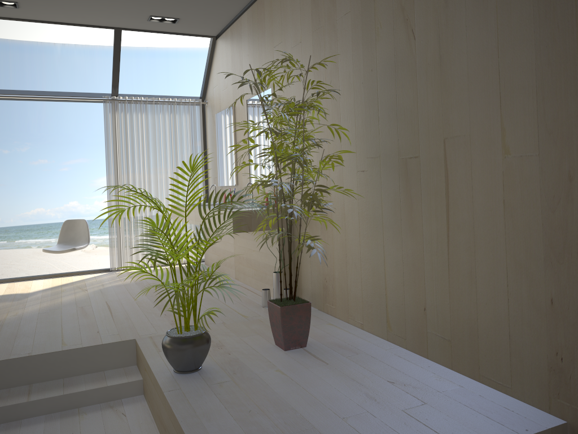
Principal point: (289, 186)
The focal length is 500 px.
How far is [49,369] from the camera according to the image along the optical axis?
10.0 ft

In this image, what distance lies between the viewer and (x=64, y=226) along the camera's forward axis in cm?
559

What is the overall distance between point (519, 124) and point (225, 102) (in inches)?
160

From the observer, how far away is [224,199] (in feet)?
17.8

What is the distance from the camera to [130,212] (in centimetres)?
602

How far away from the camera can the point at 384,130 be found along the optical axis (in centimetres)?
297

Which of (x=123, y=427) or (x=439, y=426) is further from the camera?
(x=123, y=427)

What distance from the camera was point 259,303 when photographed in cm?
410

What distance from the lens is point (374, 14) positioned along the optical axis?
9.90 ft

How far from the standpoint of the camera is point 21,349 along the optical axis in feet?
10.3

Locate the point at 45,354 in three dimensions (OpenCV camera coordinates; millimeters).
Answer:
(-1483, 1016, 3042)

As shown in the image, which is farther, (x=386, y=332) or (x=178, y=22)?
(x=178, y=22)

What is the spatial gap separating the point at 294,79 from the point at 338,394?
2538mm

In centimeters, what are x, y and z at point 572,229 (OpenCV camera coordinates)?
(108, 16, 190)

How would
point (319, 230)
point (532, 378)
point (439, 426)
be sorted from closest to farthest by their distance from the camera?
point (439, 426) → point (532, 378) → point (319, 230)

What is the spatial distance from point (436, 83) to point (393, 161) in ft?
1.78

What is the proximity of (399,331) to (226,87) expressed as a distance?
3.65 metres

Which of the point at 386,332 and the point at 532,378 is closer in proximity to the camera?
the point at 532,378

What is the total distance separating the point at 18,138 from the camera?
14695mm

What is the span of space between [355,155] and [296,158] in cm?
53

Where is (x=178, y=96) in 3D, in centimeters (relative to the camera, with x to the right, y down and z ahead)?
(-142, -116, 643)

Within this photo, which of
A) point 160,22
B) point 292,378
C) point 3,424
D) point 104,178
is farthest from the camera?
point 104,178

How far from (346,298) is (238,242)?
6.19 ft
